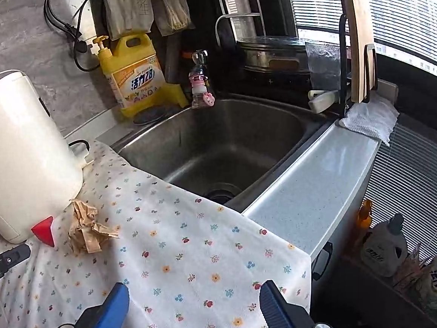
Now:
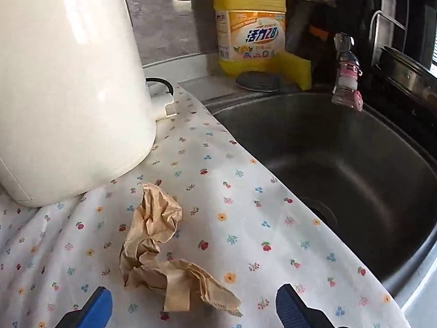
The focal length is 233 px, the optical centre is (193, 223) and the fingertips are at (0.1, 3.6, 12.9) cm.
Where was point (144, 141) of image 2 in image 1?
[76, 183]
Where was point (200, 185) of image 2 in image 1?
[104, 194]
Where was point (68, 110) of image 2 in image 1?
[27, 176]
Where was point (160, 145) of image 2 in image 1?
[86, 182]
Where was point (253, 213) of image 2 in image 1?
[132, 197]
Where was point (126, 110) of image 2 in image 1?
[59, 167]
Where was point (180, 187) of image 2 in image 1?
[96, 199]
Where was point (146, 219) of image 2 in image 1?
[79, 218]
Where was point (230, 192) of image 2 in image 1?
[119, 191]
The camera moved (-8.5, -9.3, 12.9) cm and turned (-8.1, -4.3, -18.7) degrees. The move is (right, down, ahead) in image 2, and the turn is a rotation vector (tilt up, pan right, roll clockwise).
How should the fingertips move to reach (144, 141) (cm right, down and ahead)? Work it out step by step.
In image 1: (76, 183)
Lens distortion: too large to triangulate
Depth ~ 22.8 cm
Right of the camera ~ -5.1 cm
Down from the camera ~ -8.4 cm
Offset = (right, down, depth) - fingertips = (-5.1, -8.4, 22.8) - (0.1, 3.6, 12.9) = (-5.2, -12.0, 9.9) cm
Would the fingertips close on that exact spot? no
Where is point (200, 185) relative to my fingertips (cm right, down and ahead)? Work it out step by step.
In image 1: (104, 194)
Lens distortion: too large to triangulate
Depth ~ 19.4 cm
Right of the camera = (x - centre x) * depth / focal length = (200 - 193) * 19.4 / 233 = 0.6 cm
Down from the camera = (y - centre y) * depth / focal length = (185 - 223) * 19.4 / 233 = -3.2 cm
Offset = (right, down, depth) - fingertips = (0.6, -3.2, 19.4) - (0.1, 3.6, 12.9) = (0.5, -6.8, 6.5) cm
Would the fingertips close on that exact spot? no
